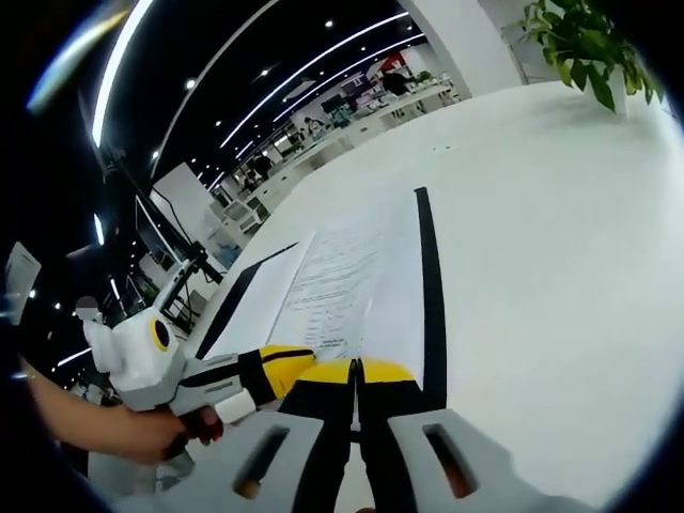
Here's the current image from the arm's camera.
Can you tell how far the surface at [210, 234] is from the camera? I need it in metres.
about 3.67 m
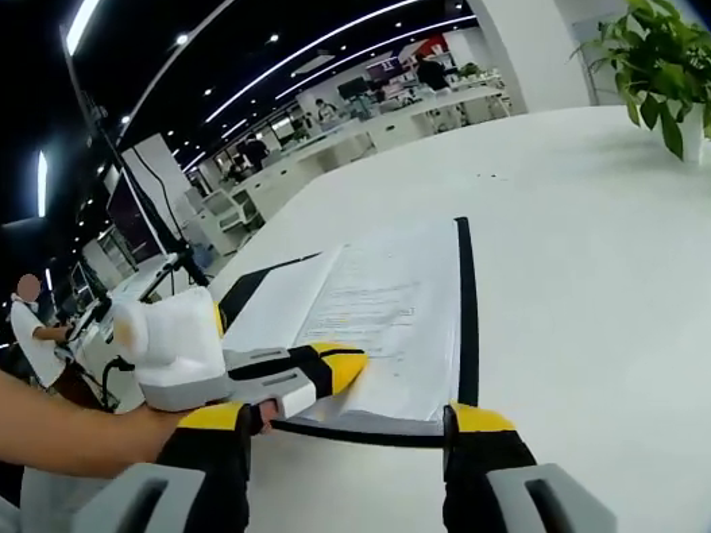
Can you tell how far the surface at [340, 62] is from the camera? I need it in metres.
about 5.22 m
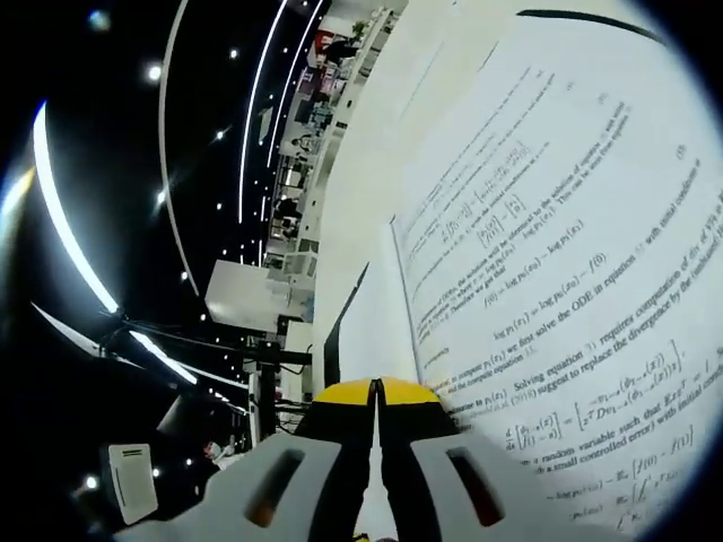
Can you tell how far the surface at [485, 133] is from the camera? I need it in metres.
about 0.09 m
